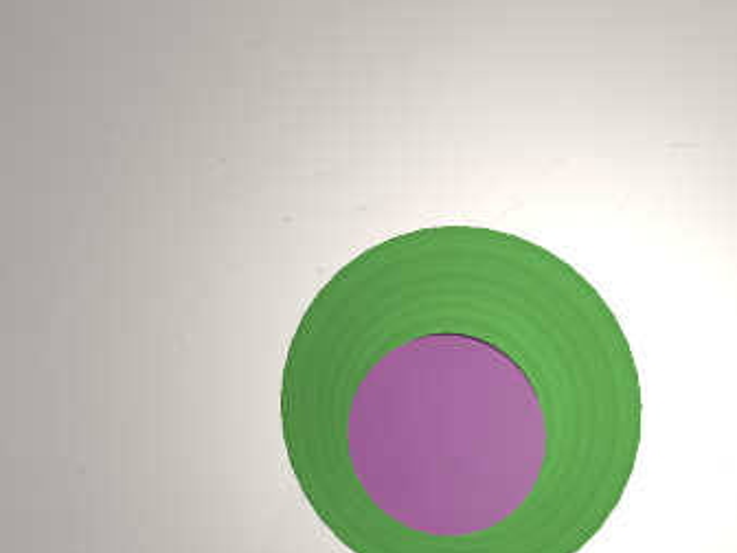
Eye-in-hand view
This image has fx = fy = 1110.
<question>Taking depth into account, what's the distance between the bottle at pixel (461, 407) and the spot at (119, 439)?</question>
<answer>I'd say 19.2 centimetres.</answer>
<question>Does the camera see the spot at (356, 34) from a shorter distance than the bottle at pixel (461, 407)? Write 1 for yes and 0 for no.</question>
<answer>0</answer>
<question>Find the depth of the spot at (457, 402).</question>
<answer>Approximately 17.2 centimetres.</answer>
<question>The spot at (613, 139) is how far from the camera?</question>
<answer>Roughly 32.4 centimetres from the viewpoint.</answer>
